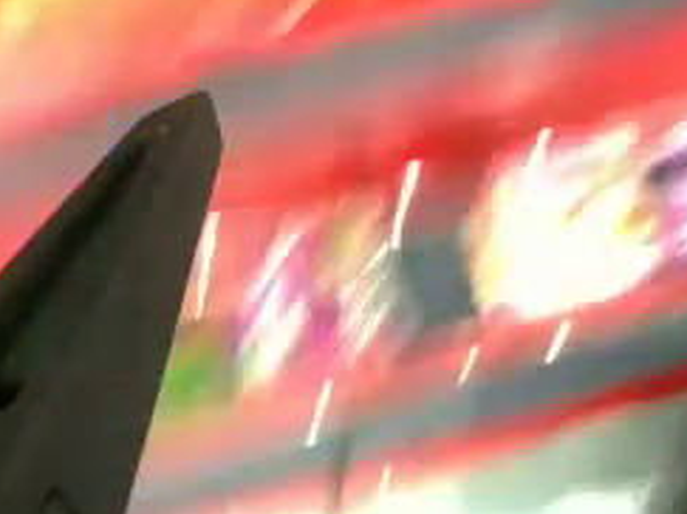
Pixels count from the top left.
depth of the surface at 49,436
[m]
0.09

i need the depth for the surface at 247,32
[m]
0.25

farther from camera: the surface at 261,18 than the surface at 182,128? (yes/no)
yes

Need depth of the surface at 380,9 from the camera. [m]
0.24

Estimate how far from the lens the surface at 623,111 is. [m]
0.25

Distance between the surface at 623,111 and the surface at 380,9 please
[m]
0.07

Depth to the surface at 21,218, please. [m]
0.26

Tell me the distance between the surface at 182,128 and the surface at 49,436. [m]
0.05

